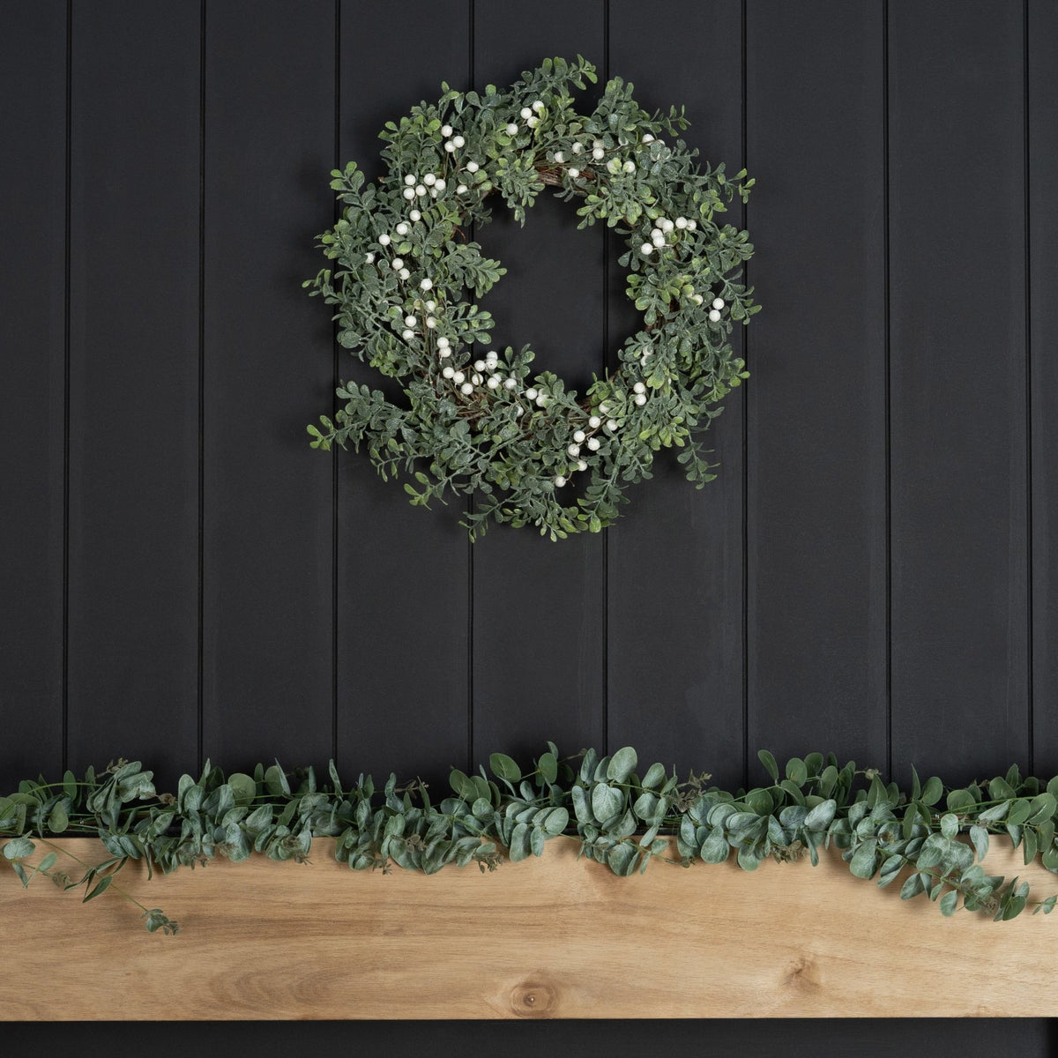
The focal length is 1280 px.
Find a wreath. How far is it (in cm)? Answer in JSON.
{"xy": [451, 337], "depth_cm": 117.7}
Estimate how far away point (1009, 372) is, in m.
1.242
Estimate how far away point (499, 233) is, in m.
1.232
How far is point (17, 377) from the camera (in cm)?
122.6
